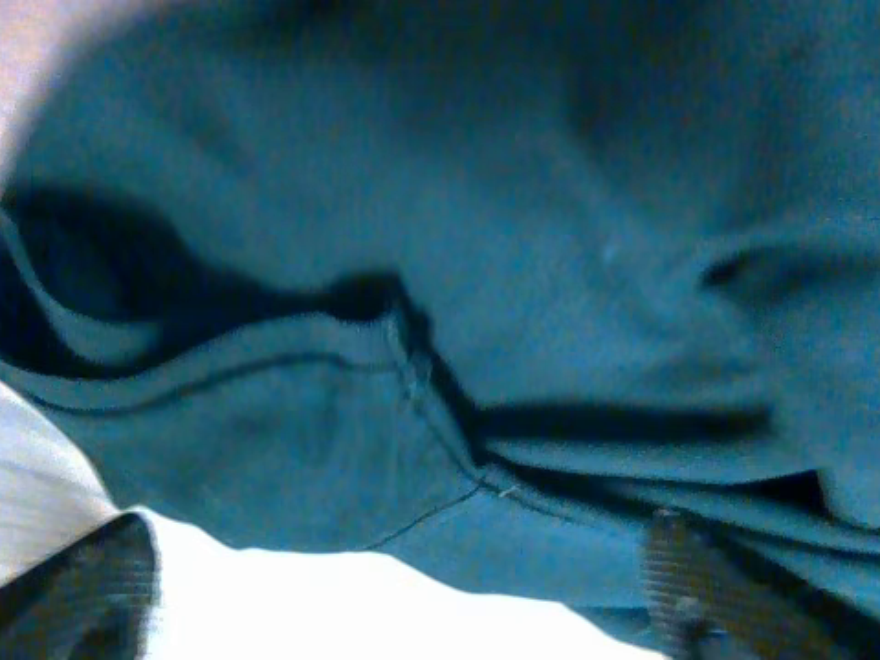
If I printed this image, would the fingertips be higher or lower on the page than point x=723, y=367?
lower
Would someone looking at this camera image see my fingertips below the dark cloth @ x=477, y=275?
yes
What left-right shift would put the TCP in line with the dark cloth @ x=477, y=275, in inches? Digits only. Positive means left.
-0.9
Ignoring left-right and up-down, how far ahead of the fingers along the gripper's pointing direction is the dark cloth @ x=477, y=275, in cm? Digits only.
9.5
